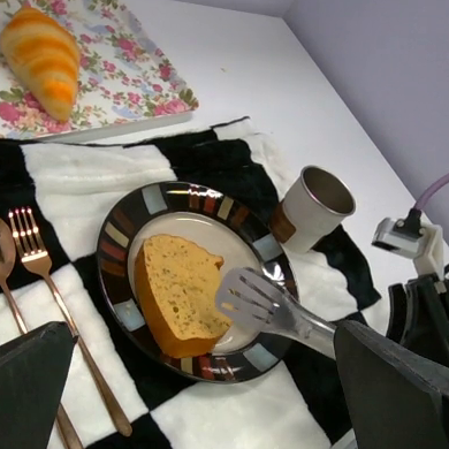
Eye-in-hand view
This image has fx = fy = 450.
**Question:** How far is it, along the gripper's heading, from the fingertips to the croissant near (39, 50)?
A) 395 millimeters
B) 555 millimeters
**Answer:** A)

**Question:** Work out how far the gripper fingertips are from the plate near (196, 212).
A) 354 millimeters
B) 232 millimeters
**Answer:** A)

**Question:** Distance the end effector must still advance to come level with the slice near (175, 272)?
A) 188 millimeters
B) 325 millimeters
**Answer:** A)

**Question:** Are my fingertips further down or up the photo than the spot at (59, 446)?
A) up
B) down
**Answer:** A)

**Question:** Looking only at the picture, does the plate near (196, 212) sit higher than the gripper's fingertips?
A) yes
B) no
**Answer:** A)

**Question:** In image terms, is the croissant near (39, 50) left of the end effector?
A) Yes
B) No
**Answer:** A)

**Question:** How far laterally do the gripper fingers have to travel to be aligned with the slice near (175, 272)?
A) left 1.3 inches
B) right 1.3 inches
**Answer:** A)

